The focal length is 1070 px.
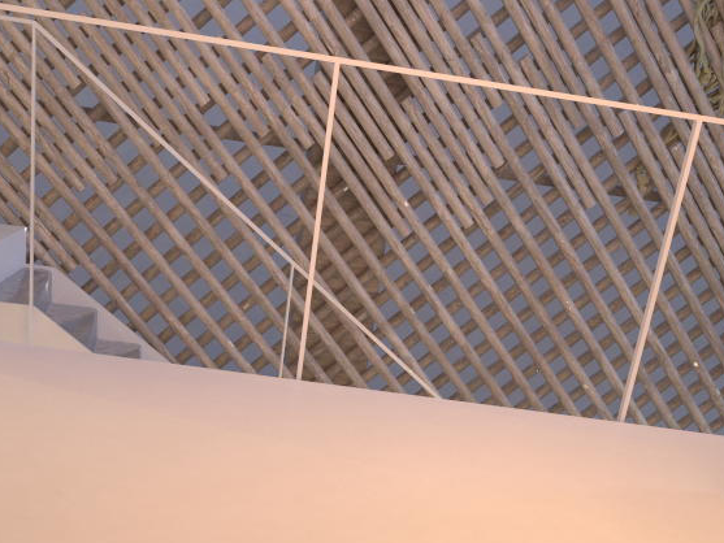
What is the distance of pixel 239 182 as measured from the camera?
10.2 ft

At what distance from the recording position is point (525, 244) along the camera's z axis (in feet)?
10.8

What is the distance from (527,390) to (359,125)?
0.90 meters

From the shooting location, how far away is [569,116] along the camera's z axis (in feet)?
10.6

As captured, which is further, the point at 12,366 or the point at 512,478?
the point at 12,366

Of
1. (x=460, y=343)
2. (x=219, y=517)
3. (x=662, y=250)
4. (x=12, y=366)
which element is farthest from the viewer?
(x=460, y=343)

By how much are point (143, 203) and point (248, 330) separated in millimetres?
440

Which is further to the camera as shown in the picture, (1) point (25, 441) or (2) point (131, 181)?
(2) point (131, 181)

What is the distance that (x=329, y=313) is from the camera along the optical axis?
3.28 metres

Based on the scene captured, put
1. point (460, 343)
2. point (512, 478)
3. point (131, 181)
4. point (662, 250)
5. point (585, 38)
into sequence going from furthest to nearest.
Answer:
point (585, 38), point (460, 343), point (131, 181), point (662, 250), point (512, 478)

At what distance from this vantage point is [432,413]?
68.5 inches

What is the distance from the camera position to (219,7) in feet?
10.00

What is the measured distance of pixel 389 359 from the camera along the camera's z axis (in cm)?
332

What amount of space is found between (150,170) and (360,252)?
171 cm

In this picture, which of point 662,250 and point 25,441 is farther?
point 662,250

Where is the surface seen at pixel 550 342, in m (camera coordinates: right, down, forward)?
(0.83, 0.31, 4.84)

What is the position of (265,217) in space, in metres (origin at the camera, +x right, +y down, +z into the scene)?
(-0.27, -0.13, 3.15)

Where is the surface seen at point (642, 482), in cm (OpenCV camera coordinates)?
(41, 30, 153)

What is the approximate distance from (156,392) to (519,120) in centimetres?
184

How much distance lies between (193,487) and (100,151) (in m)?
2.00

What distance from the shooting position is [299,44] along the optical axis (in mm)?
4616

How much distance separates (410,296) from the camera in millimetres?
4779

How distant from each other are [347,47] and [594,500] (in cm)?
193
